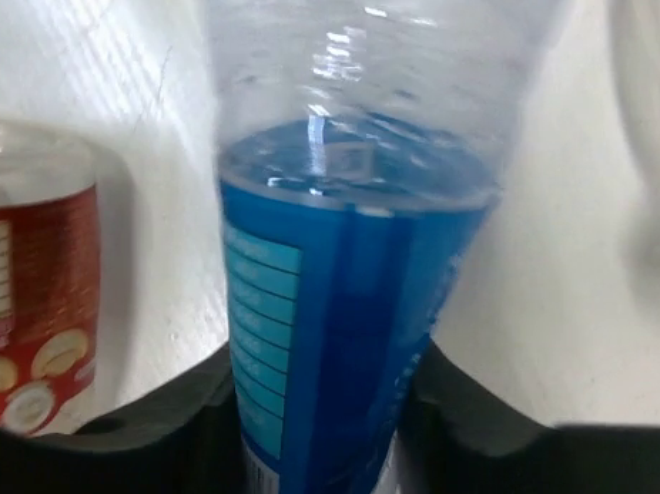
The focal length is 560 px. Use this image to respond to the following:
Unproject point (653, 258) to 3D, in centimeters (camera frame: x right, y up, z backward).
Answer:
(9.0, -0.3, -15.1)

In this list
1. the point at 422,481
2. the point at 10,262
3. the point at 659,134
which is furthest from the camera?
the point at 659,134

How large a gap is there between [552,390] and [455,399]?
0.311 feet

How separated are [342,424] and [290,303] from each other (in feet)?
0.079

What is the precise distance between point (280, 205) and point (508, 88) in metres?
0.094

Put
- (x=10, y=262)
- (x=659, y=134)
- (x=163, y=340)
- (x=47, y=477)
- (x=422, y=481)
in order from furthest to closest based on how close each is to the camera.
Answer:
(x=163, y=340) → (x=659, y=134) → (x=10, y=262) → (x=422, y=481) → (x=47, y=477)

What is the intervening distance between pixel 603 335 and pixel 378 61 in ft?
0.330

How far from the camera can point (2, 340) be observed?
0.124 m

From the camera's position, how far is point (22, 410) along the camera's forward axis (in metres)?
0.131

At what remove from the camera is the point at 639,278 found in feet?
0.501

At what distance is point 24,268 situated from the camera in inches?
4.82

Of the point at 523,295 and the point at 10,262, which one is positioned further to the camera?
the point at 523,295

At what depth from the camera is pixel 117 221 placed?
6.43 inches

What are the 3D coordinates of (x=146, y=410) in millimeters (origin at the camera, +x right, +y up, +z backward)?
(-27, -24, -82)

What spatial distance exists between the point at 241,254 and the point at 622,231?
11.6cm

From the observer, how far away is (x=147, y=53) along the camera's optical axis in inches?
5.88

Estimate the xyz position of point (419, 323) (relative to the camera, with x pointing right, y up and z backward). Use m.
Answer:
(0.014, -0.012, -0.086)

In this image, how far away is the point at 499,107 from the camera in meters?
0.144

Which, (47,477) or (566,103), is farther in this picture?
(566,103)

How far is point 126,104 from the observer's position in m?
0.154

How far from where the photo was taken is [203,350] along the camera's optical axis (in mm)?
173

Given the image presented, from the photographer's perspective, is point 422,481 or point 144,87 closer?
point 422,481

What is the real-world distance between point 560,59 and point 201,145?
0.097 metres
